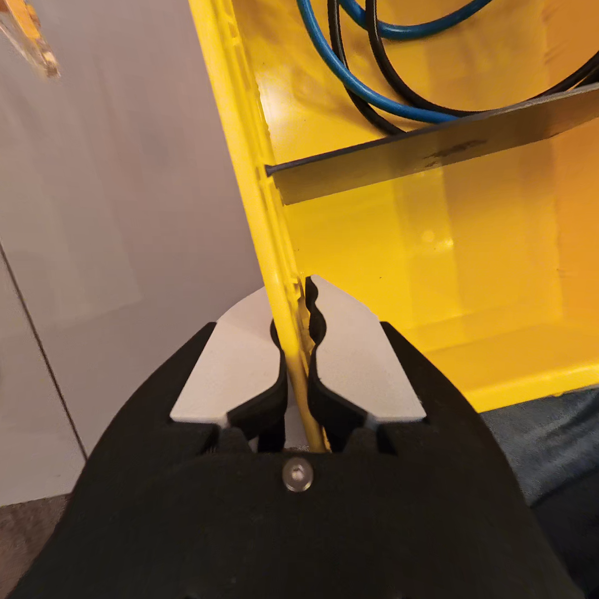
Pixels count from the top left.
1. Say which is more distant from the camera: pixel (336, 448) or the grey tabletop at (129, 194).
The more distant is the grey tabletop at (129, 194).
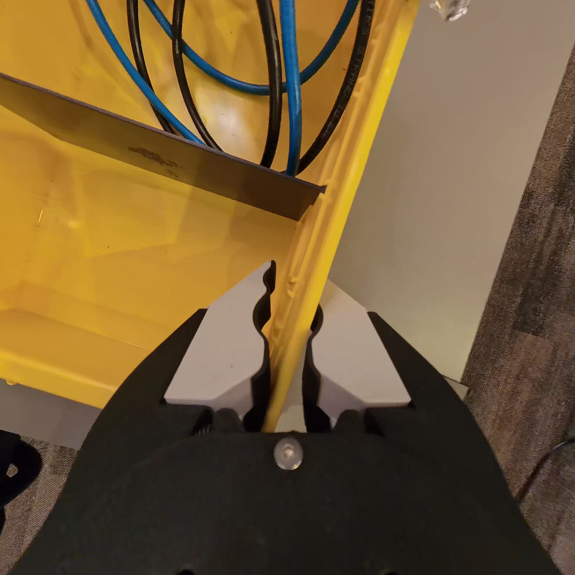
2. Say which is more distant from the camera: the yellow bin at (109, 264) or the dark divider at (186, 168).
The more distant is the yellow bin.
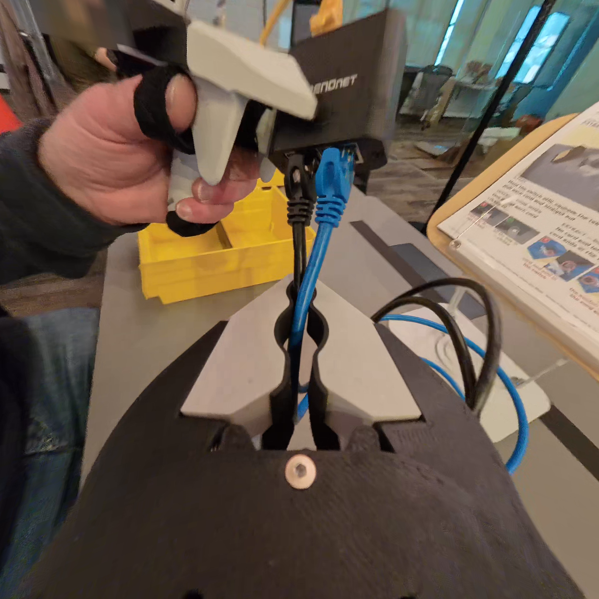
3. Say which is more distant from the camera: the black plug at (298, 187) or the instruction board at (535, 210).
The more distant is the instruction board.
